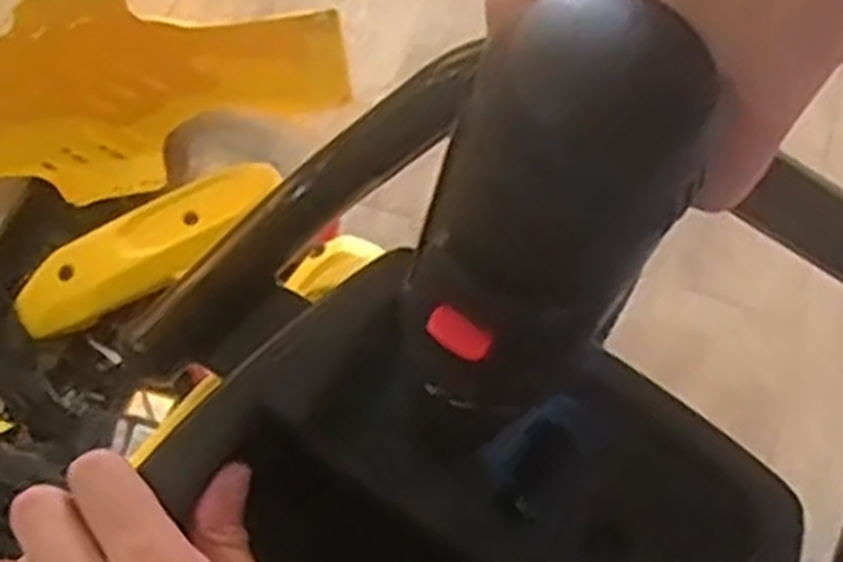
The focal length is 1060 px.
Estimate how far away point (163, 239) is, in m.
1.07
